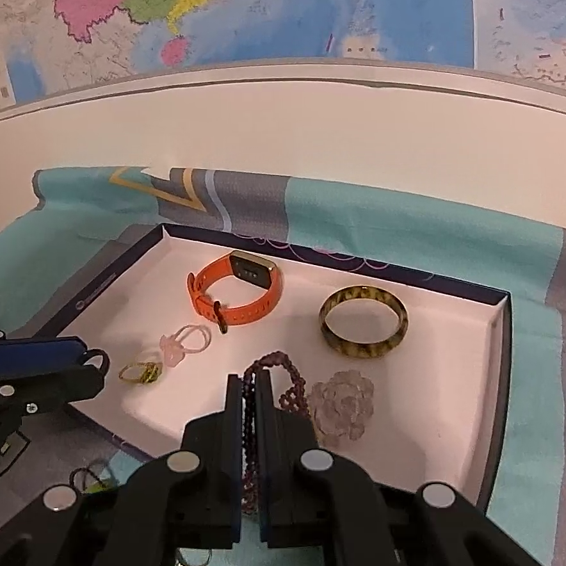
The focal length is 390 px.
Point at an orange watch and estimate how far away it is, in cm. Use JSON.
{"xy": [253, 269], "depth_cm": 30.3}
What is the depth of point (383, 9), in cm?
23.0
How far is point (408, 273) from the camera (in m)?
0.259
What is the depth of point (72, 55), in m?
0.402
